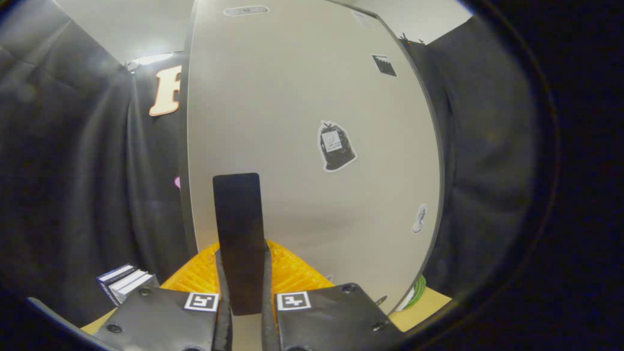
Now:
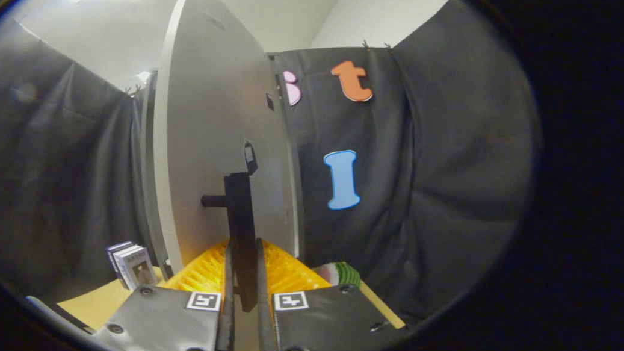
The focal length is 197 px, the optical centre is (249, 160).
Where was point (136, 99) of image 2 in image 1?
[137, 77]
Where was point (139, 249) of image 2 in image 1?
[143, 278]
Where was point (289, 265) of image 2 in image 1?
on the gripper
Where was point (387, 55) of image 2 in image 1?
[424, 50]
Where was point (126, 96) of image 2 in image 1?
[125, 70]
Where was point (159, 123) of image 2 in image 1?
moved
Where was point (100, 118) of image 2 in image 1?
[90, 91]
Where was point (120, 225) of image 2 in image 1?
[112, 235]
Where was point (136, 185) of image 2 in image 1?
[132, 182]
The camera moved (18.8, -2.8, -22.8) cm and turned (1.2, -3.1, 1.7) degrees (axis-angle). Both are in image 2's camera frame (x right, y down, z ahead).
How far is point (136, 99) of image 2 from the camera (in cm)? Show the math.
In image 1: (137, 77)
Lens distortion: too large to triangulate
Estimated depth ≈ 111.8 cm
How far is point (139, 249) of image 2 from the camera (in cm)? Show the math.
In image 1: (143, 278)
Lens distortion: too large to triangulate
Estimated depth ≈ 63.7 cm
